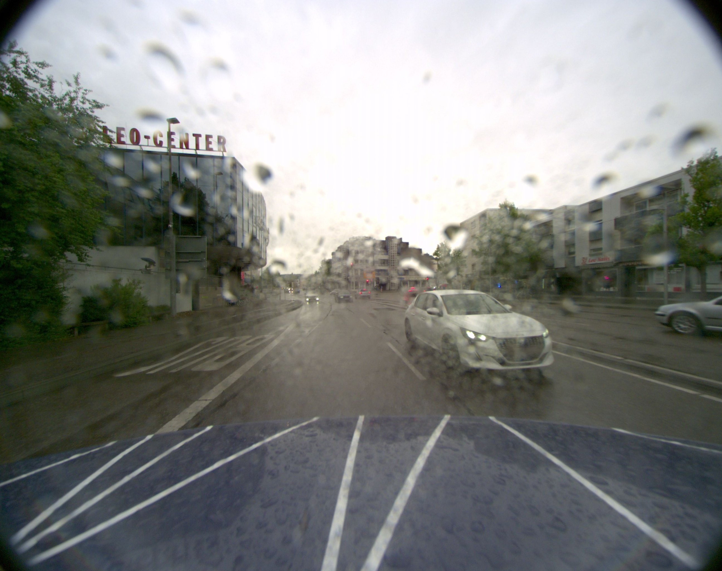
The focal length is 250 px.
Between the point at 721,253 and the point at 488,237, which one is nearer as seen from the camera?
the point at 721,253

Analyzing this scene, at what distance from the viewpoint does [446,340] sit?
490cm

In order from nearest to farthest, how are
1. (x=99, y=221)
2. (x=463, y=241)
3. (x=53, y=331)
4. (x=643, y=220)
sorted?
(x=99, y=221)
(x=53, y=331)
(x=643, y=220)
(x=463, y=241)

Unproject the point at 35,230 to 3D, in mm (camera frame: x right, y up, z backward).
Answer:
(-8104, 1427, -6288)

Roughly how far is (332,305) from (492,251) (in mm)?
19395

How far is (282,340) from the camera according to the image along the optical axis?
8.71 meters

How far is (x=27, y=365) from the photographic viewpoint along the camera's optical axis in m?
6.15

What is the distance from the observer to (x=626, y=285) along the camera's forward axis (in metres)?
21.9

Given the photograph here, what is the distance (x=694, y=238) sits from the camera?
1309 cm

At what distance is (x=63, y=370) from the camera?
220 inches

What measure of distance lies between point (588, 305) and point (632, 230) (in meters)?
13.1

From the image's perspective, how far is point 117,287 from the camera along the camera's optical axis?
1184 cm

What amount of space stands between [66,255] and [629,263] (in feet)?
113

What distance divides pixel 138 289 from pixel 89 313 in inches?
141

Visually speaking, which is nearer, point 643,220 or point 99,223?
point 99,223

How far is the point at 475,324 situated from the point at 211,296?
944 inches

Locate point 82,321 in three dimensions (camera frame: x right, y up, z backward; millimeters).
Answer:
(-12075, -1445, -10950)

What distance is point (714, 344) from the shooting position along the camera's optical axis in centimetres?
622

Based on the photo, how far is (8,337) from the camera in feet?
24.5

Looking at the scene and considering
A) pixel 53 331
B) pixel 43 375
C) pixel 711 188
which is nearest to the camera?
pixel 43 375

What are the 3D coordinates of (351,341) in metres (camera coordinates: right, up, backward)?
(-0.35, -1.71, -8.13)

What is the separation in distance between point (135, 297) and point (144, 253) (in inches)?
335

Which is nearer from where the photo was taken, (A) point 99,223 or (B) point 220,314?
(A) point 99,223
